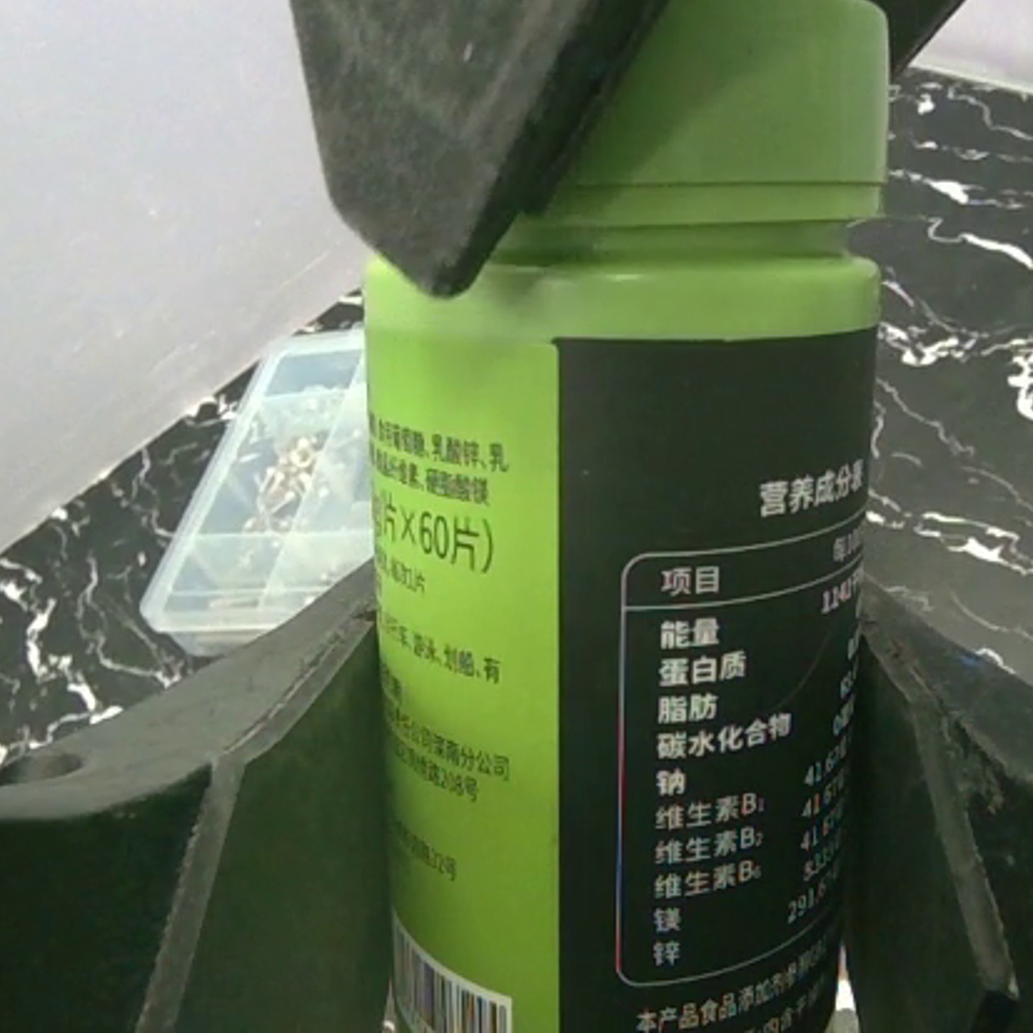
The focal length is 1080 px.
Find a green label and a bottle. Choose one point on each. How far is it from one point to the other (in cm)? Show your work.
Green label: at (460, 390), depth ≈ 9.0 cm
Bottle: at (622, 397), depth ≈ 8.6 cm
Offset across the image ≈ 1.4 cm
Depth offset = 9.0 - 8.6 = 0.4 cm
Distance = √(offset across the image² + depth offset²) = √(1.4² + 0.4²) = 1.5 cm
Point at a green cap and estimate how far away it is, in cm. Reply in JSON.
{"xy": [747, 111], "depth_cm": 8.3}
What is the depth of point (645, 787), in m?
0.092
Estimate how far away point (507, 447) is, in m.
0.089
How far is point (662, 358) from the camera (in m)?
0.085
